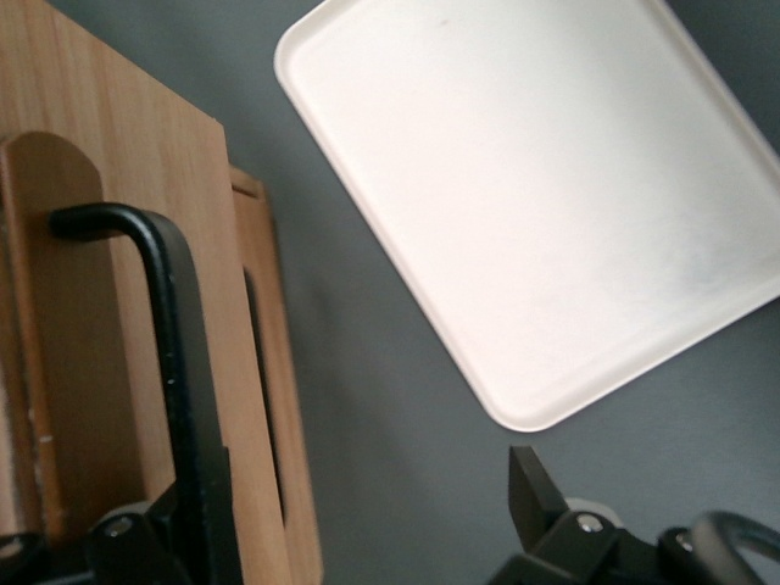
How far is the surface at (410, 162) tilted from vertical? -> around 90°
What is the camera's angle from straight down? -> around 10°
